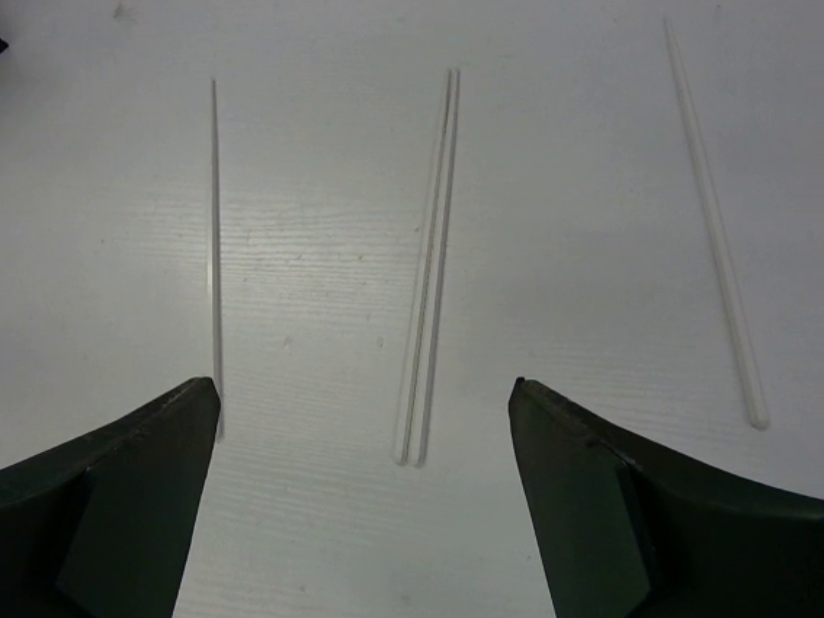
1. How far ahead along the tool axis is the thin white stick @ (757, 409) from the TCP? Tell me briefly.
I'd say 6.2 cm.
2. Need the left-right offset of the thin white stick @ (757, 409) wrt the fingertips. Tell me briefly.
About 19.1 cm right.
